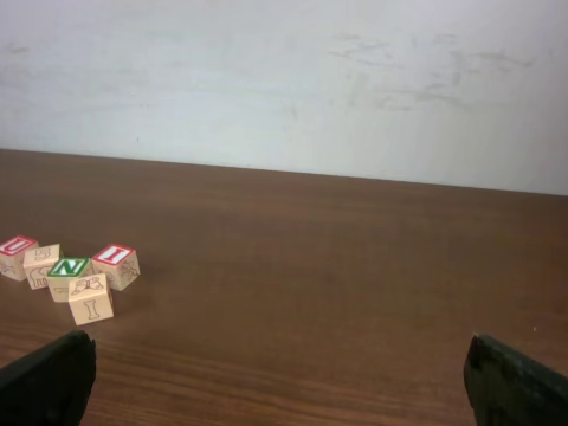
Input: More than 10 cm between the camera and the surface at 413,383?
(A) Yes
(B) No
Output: A
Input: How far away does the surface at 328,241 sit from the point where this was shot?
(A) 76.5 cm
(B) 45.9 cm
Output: B
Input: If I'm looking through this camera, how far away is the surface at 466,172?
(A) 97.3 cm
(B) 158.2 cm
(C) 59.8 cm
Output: C
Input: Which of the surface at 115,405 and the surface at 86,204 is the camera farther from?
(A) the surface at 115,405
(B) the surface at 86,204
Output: B
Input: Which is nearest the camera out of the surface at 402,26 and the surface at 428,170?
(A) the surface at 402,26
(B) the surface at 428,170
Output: A
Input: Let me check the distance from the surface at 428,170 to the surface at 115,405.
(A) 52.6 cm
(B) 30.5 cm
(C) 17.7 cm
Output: A
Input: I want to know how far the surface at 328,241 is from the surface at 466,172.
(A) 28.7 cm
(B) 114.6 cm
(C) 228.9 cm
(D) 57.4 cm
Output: A
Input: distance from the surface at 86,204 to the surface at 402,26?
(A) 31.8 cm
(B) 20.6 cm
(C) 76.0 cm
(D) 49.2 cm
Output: D
